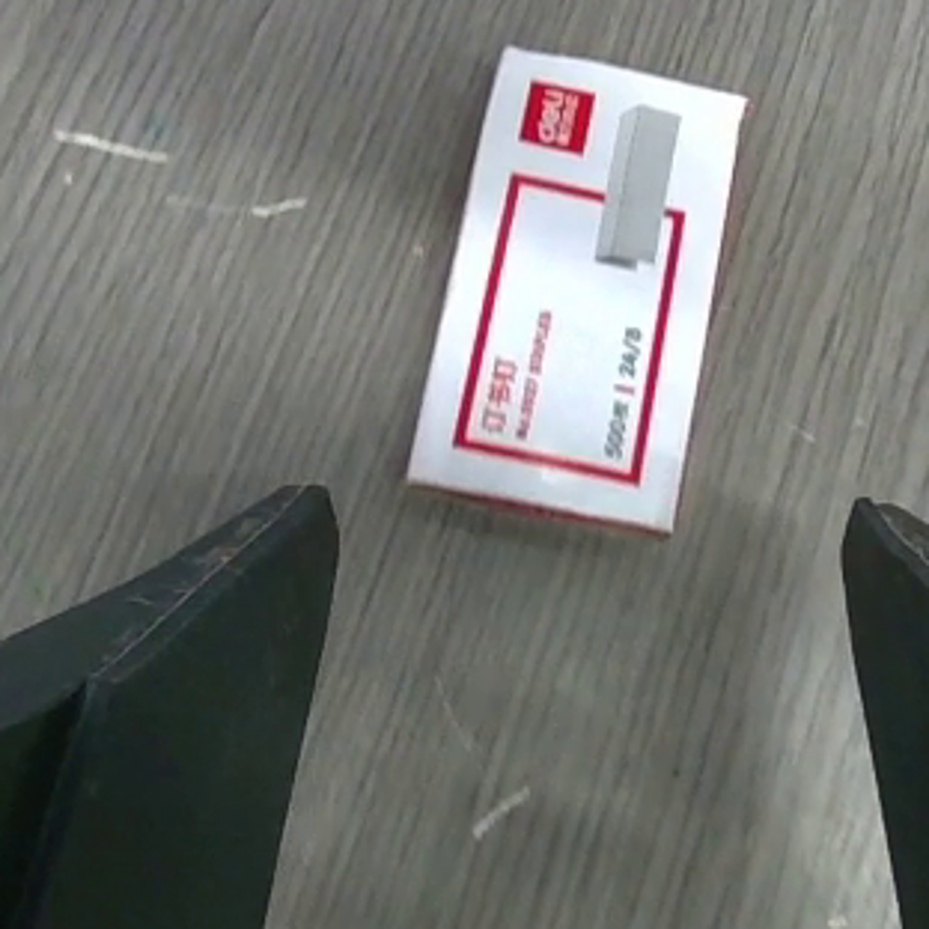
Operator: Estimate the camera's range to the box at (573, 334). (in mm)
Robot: Roughly 167mm.
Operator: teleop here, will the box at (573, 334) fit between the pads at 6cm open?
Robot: Yes.
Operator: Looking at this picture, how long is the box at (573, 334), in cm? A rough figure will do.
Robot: My estimate is 7cm.
